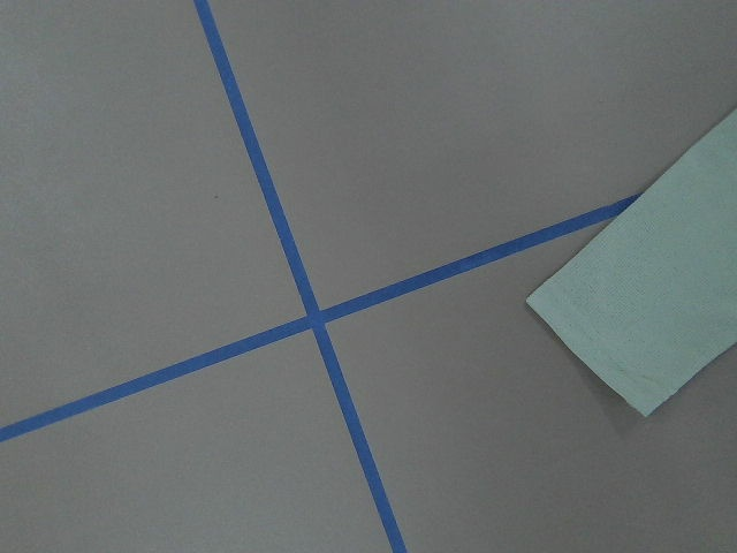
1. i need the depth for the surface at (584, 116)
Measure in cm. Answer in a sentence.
The camera sees the surface at (584, 116) at a depth of 40.2 cm.
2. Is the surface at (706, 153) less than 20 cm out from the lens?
Nope
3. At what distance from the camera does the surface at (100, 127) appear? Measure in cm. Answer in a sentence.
From where the picture was taken, the surface at (100, 127) is about 41.0 cm away.
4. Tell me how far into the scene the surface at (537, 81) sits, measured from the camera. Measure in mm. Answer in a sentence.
In camera coordinates, the surface at (537, 81) has a depth of 403 mm.
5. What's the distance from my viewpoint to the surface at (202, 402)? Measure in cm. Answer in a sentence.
The z-distance from the camera to the surface at (202, 402) is 40.2 cm.
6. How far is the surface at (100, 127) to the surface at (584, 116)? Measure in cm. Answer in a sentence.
The distance from the surface at (100, 127) to the surface at (584, 116) is 36.7 cm.
